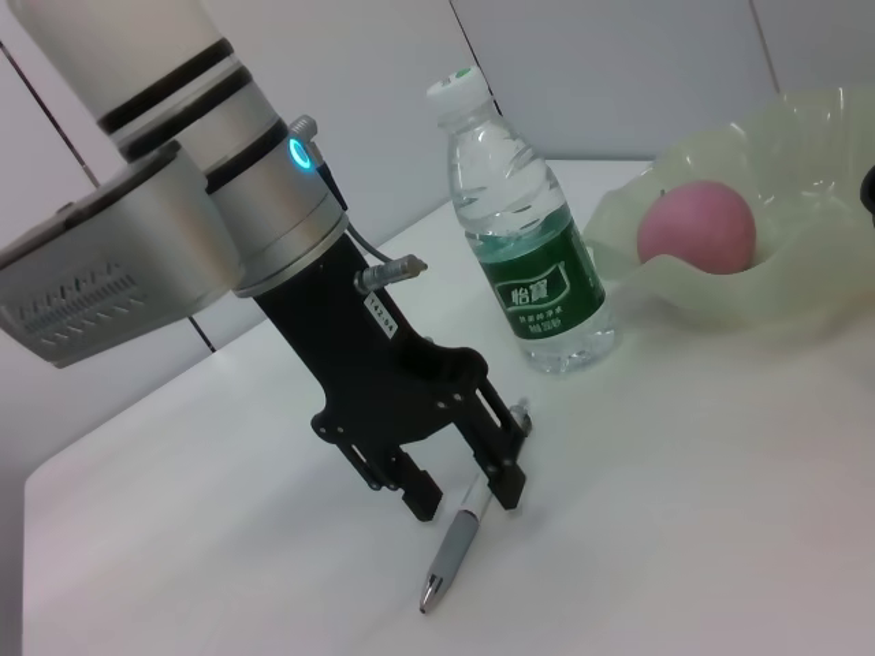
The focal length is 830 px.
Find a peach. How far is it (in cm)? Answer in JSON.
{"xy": [697, 230], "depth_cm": 46.4}
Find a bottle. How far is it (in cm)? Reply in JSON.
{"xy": [527, 241], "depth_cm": 45.0}
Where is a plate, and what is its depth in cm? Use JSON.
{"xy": [792, 301], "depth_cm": 42.7}
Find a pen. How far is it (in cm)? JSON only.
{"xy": [458, 539], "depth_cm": 38.9}
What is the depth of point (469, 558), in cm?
38.8
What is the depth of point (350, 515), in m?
0.47
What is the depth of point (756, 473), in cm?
35.1
